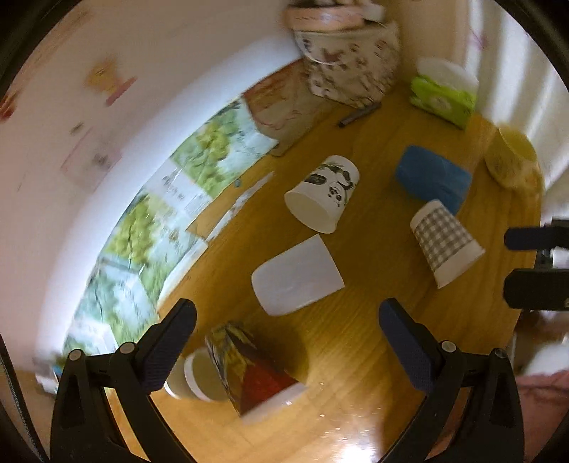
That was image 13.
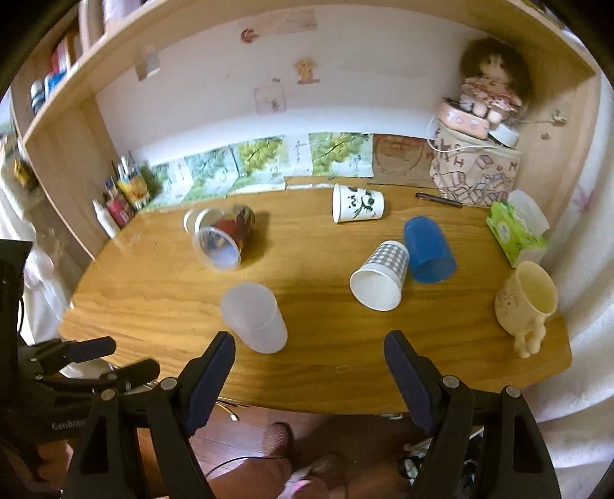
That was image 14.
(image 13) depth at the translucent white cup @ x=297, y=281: 22.2 centimeters.
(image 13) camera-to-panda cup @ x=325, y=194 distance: 23.5 centimeters.
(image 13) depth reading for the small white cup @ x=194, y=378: 19.0 centimeters.
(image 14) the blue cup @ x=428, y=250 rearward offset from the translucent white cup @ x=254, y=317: 7.5 centimeters.
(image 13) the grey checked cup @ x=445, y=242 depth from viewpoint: 18.3 centimeters.
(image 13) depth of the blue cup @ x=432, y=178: 21.9 centimeters.
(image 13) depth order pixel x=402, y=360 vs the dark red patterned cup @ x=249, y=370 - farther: The dark red patterned cup @ x=249, y=370.
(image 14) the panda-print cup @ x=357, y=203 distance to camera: 39.6 centimeters.
